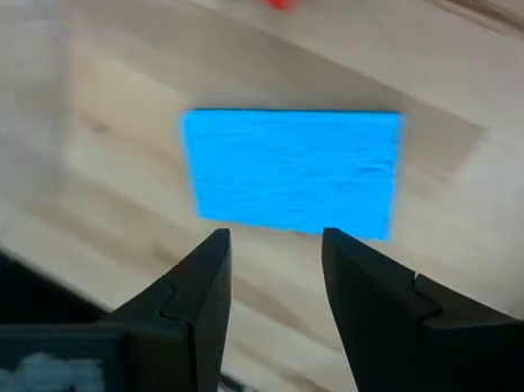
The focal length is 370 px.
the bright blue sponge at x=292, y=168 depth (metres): 0.18
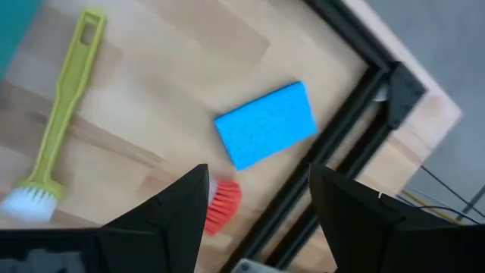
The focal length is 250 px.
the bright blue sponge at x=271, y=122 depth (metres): 0.27
